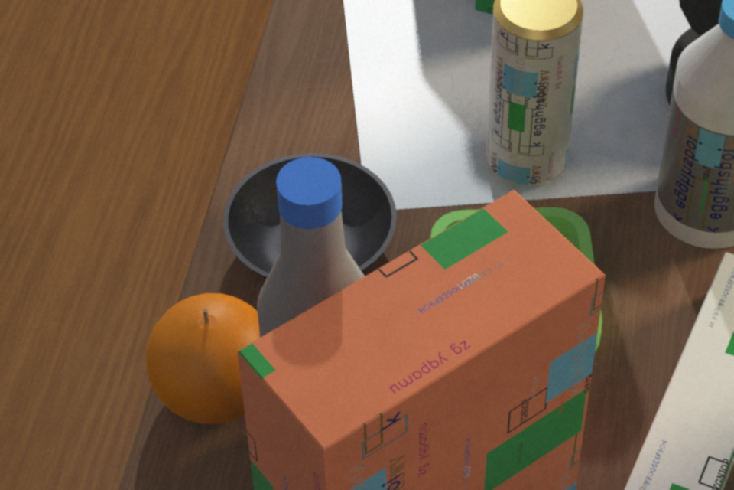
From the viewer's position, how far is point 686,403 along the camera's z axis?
3.155ft

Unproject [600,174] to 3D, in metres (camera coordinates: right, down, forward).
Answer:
(0.150, -0.045, 1.123)

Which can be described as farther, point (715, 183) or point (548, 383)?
point (715, 183)

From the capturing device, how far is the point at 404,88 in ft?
3.856

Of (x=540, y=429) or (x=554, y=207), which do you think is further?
(x=554, y=207)

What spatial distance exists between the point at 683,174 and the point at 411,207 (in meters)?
0.173

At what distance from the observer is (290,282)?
0.848 metres

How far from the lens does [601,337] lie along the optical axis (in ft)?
3.410

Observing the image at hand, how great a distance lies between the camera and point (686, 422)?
95.4cm

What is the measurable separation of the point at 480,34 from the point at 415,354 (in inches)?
18.45

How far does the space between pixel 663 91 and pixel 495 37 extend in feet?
0.592

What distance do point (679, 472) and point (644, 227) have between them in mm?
208

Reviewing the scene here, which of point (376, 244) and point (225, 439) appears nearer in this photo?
point (225, 439)

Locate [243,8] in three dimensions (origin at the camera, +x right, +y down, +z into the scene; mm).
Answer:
(-170, -326, 2412)

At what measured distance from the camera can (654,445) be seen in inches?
37.18

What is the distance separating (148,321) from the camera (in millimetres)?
2065

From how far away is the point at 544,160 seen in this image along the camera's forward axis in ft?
3.596
